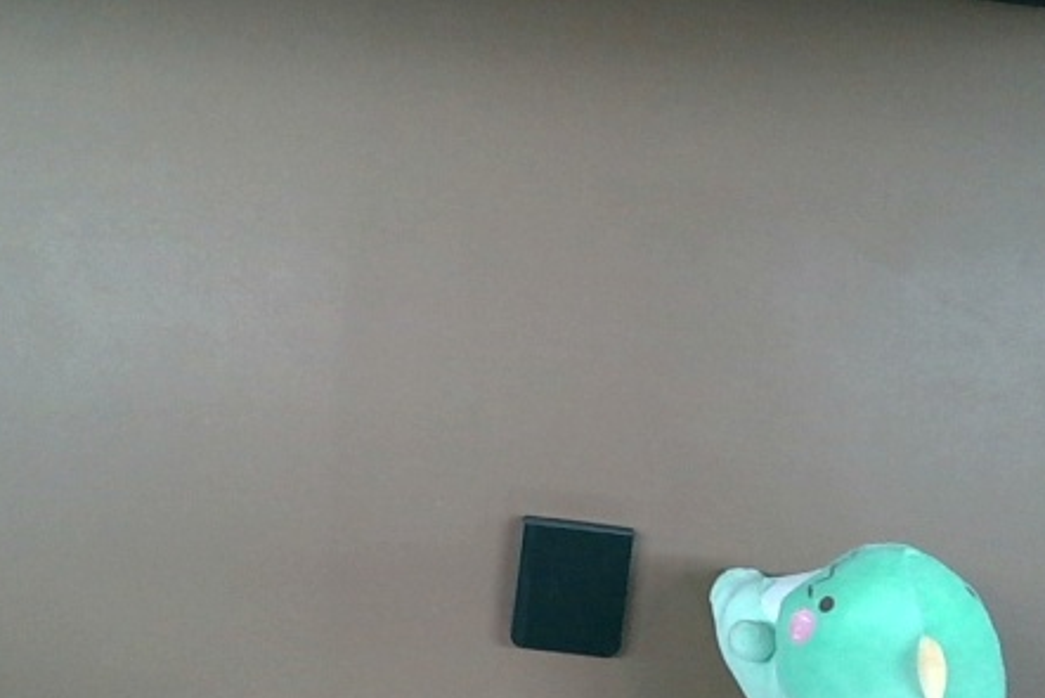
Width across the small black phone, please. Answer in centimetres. 7.5
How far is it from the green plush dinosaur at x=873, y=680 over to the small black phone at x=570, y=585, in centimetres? 21.6
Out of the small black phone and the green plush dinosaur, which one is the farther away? small black phone
